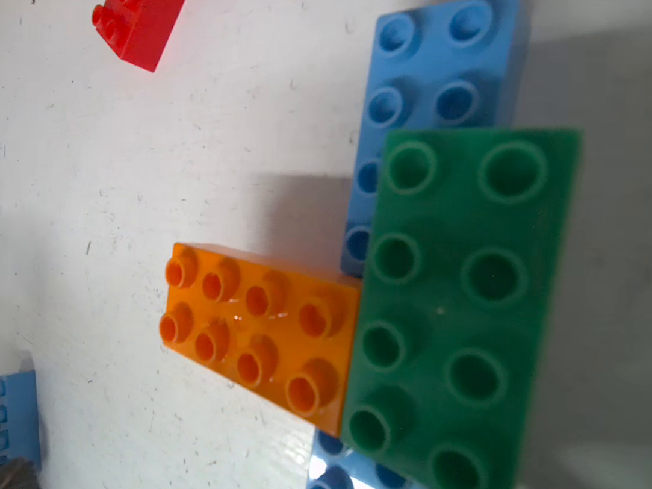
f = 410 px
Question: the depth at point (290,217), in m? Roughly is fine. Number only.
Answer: 0.14

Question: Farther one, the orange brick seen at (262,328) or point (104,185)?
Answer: point (104,185)

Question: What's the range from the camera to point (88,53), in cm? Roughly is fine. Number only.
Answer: 22

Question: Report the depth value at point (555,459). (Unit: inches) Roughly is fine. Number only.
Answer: 4

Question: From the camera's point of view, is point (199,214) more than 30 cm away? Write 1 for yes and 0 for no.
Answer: 0

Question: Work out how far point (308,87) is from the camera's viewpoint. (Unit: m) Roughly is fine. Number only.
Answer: 0.14

